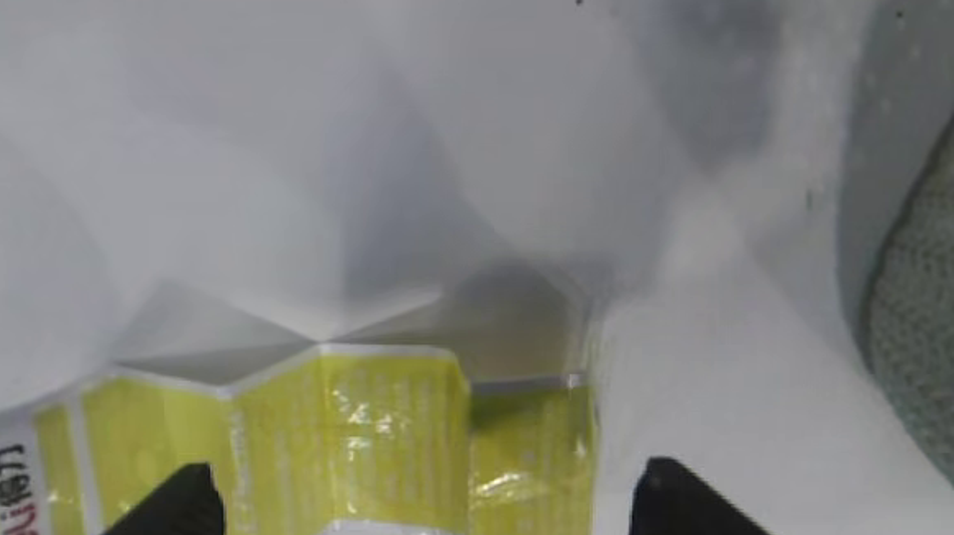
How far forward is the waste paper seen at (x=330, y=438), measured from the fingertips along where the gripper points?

~2.8 cm.

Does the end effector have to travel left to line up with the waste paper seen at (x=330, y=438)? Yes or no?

Yes.

